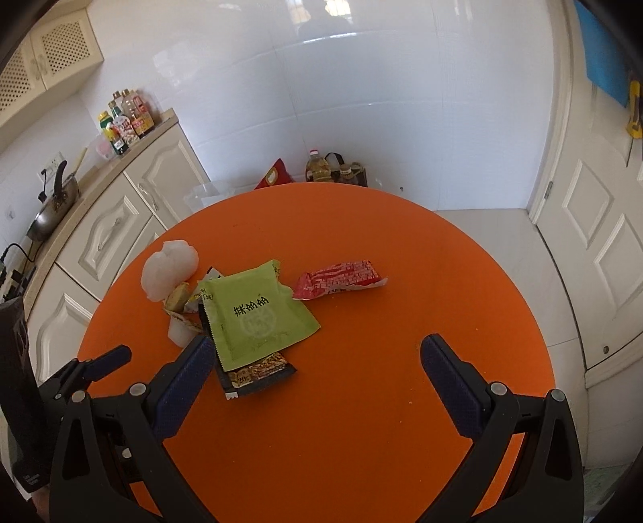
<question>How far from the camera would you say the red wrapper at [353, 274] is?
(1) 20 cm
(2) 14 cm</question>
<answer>1</answer>
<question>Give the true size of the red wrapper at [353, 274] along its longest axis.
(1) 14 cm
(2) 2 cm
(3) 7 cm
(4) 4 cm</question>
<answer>3</answer>
